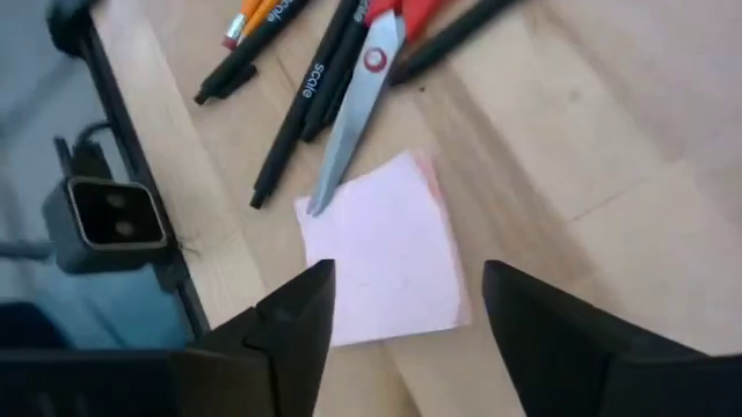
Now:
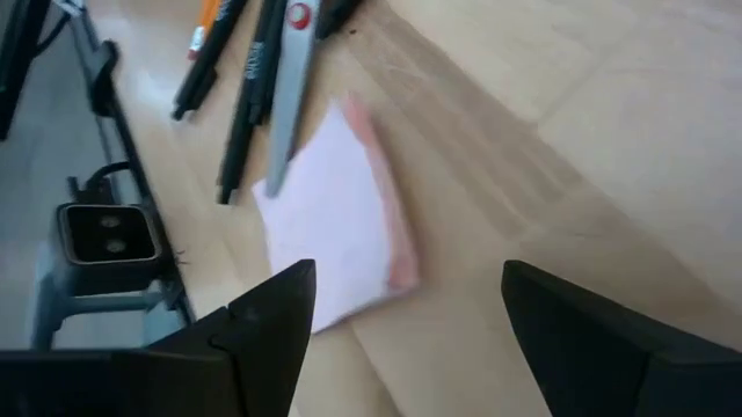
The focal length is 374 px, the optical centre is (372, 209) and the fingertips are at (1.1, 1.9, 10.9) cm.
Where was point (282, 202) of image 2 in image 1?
[326, 223]
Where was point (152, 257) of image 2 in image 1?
[159, 242]
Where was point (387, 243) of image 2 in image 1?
[453, 284]
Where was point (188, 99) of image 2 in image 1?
[218, 86]
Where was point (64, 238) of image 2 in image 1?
[77, 216]
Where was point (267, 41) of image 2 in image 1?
[330, 65]
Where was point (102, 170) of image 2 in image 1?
[86, 130]
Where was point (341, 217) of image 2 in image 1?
[397, 253]
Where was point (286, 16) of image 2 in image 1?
[363, 57]
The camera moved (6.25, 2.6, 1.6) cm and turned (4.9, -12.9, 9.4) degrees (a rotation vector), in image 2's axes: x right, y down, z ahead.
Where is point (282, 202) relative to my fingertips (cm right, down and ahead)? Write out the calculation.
Match in image 1: (326, 223)
Lens distortion: small
Without the rotation = (326, 223) rotated by (-4.9, 12.9, -9.4) degrees = (416, 256)
Disparity in x = 416 - 282 = 134 px
Pixels from centre = 416 - 372 = 44 px
Depth = (focal length · move right - pixels from centre · move ahead) / disparity = (374 · 6.25 - 44 · 1.6) / 134 = (2337.5 - 70.4) / 134 = 2267.1 / 134 = 16.9 cm
Right of the camera = (x - centre x) · depth / focal length = (282 - 372) · 16.9 / 374 = -4.1 cm
Down from the camera = (y - centre y) · depth / focal length = (202 - 209) · 16.9 / 374 = -0.3 cm
Offset = (right, down, depth) - fingertips = (-4.1, -0.3, 16.9) - (1.1, 1.9, 10.9) = (-5.2, -2.2, 6.0) cm
Between the fingers? no
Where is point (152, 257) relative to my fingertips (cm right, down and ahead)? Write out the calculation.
Match in image 1: (159, 242)
Lens distortion: small
Without the rotation = (159, 242) rotated by (-4.9, 12.9, -9.4) degrees = (267, 295)
Disparity in x = 267 - 152 = 115 px
Pixels from centre = 267 - 372 = -105 px
Depth = (focal length · move right - pixels from centre · move ahead) / disparity = (374 · 6.25 - (-105) · 1.6) / 115 = (2337.5 - (-168)) / 115 = 2505.5 / 115 = 21.8 cm
Right of the camera ≈ -13.0 cm
Down from the camera ≈ 2.8 cm
Offset = (right, down, depth) - fingertips = (-13.0, 2.8, 21.8) - (1.1, 1.9, 10.9) = (-14.1, 0.9, 10.9) cm
Between the fingers? no
